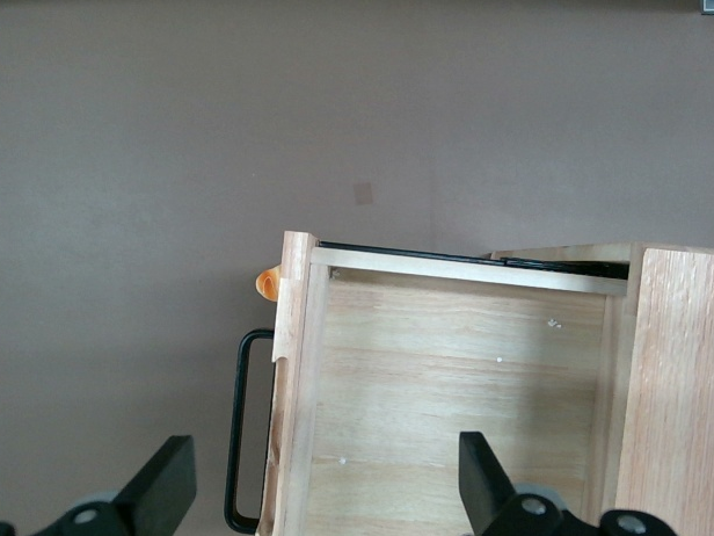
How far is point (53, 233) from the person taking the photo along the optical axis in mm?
607

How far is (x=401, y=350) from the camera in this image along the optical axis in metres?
0.410

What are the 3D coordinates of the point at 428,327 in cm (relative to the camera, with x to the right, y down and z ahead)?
(6.5, 5.5, 41.0)

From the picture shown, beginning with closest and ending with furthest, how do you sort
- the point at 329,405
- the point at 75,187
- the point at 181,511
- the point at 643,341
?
the point at 181,511 < the point at 643,341 < the point at 329,405 < the point at 75,187

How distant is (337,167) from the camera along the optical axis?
0.616 meters

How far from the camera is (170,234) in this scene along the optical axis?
61.1 centimetres

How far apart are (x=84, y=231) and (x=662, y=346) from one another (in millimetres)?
661

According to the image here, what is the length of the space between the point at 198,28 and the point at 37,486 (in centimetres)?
66.4

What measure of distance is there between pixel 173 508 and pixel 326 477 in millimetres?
308

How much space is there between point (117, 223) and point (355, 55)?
39.5cm

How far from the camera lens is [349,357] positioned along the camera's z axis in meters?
0.408

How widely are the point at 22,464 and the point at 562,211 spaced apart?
82.4cm

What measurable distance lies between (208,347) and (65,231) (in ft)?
0.815

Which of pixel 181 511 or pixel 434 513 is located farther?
pixel 434 513

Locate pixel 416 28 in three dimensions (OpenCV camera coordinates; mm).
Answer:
(81, -326, 616)

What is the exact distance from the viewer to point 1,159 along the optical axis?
60.3 centimetres

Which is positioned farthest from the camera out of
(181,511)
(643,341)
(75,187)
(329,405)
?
(75,187)

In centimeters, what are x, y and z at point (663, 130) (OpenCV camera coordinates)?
(42.9, -19.2, 62.8)

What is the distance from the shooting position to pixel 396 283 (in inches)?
16.06

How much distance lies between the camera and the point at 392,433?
1.351ft

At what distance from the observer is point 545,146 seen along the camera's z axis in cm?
62.4

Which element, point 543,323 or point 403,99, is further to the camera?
point 403,99
